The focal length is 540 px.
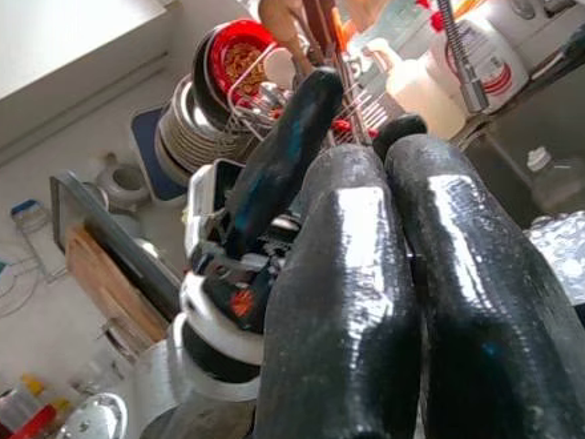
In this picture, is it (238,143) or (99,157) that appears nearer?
(238,143)

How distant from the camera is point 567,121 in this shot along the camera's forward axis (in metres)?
0.61

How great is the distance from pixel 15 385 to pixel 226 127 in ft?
2.00

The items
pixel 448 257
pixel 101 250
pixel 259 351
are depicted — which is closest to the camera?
pixel 448 257

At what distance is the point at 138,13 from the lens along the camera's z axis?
105.8 cm

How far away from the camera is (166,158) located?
1109 mm

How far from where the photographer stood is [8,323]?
1053 millimetres

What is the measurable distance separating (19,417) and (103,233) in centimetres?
37.7

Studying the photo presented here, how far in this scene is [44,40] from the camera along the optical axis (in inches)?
38.88

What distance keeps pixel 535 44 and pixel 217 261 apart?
0.60 metres

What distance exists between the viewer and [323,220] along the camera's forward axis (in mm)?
66

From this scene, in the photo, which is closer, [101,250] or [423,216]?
[423,216]

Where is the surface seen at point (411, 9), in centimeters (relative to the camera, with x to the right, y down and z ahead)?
(19.2, -34.1, 82.5)

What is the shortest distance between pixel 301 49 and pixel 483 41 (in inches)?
12.06

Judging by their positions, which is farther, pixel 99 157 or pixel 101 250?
pixel 99 157

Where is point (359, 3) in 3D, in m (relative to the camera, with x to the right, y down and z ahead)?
(0.106, -0.345, 0.816)

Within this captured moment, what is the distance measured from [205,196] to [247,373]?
0.300ft

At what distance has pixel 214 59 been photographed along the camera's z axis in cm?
87.5

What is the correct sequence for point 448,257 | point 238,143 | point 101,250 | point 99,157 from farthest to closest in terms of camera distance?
point 99,157 → point 238,143 → point 101,250 → point 448,257

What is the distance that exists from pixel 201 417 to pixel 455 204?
215 millimetres

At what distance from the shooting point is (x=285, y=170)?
0.671 ft

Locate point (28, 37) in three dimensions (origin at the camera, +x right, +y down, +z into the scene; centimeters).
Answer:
(-47.8, -33.1, 98.0)

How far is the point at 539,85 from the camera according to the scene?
623 millimetres
